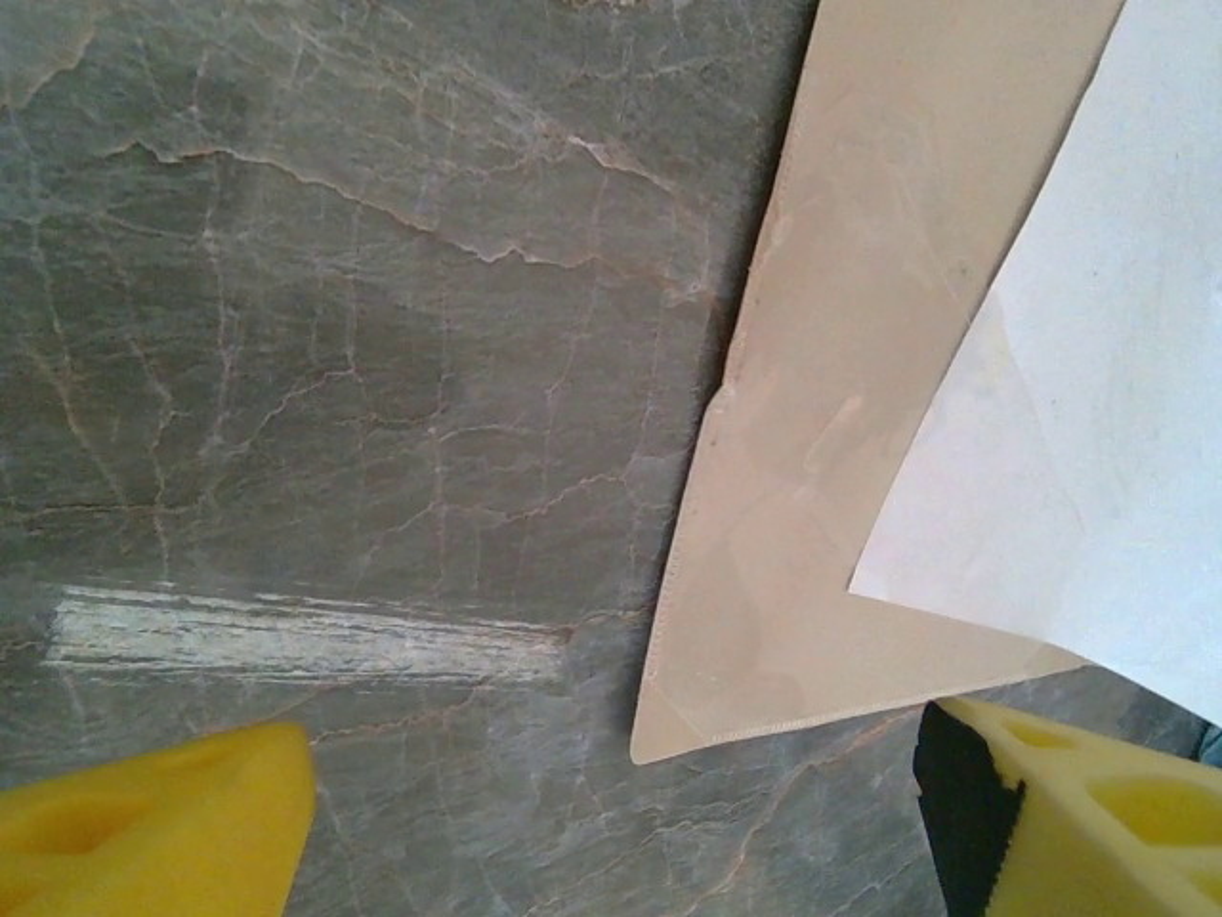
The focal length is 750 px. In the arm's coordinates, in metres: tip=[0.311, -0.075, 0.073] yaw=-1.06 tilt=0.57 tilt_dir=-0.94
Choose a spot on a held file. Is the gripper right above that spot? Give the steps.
Held file: pixel (841, 421)
Going straight down, the gripper lands at: (436, 542)
Error right in the picture ≈ 0.105 m
Error up in the picture ≈ 0.004 m
Picture right, in the arm's axes = (cos(yaw), sin(yaw)) = (cos(-1.06), sin(-1.06)) = (0.489, -0.872)
Picture up, in the arm's axes = (-sin(yaw), cos(yaw)) = (0.872, 0.489)
Move = error right · picture right + error up · picture up = 0.105 · (0.489, -0.872) + 0.004 · (0.872, 0.489) = (0.055, -0.090) m
Goal = tip + move = (0.311, -0.075) + (0.055, -0.090) = (0.366, -0.165) m
Distance to move = √(0.055² + (-0.090)²) = 0.105 m
Lined up (within 0.02 m)? 0.105 ≥ 0.02, so no
